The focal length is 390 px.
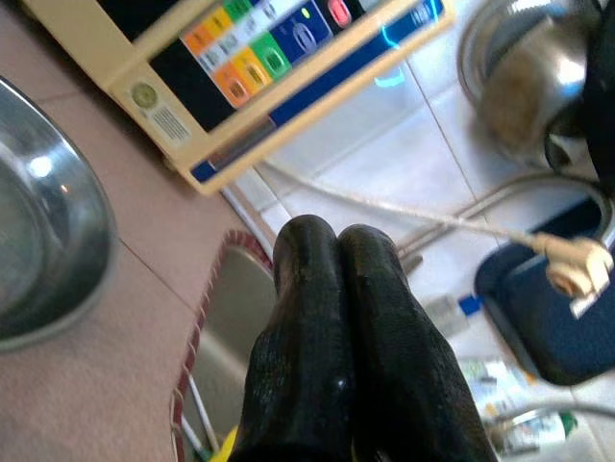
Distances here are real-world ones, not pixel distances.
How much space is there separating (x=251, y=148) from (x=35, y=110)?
158mm

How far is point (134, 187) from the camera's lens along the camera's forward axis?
30.7 centimetres

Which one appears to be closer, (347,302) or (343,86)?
(347,302)

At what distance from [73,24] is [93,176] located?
140 mm

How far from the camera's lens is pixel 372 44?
294 millimetres

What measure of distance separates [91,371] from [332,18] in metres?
0.276

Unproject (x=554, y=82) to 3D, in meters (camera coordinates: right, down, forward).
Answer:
(0.237, -0.144, 0.372)

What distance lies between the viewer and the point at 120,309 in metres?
0.228

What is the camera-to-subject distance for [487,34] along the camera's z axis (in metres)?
0.433

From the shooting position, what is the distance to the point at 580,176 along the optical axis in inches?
17.09

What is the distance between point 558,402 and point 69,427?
759 millimetres

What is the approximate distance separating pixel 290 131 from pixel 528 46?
26.0 centimetres

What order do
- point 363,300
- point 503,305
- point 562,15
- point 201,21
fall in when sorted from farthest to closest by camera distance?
point 503,305
point 562,15
point 201,21
point 363,300

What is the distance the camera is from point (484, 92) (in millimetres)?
435

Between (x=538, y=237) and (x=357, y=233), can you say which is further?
(x=538, y=237)

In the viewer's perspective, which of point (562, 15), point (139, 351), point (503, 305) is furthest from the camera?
point (503, 305)

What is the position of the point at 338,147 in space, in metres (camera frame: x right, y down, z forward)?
(0.038, -0.110, 0.513)

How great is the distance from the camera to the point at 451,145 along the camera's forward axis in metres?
0.519

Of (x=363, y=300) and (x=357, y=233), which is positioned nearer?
(x=363, y=300)

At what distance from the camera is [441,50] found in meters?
0.460

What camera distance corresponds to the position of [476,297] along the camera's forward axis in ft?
1.975

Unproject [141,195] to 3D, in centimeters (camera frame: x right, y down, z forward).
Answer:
(-13.5, -2.9, 31.1)

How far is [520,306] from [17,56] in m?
0.643
